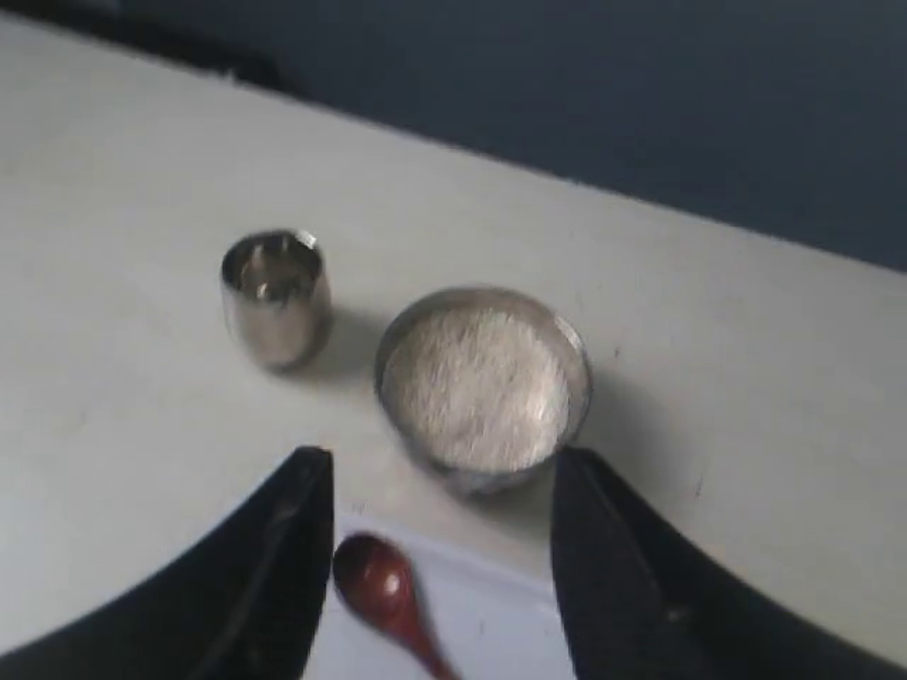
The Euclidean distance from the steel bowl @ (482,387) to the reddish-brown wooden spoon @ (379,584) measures 13.8 centimeters.
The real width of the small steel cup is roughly 7.0 centimeters.
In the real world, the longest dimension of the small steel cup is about 10.0 centimeters.
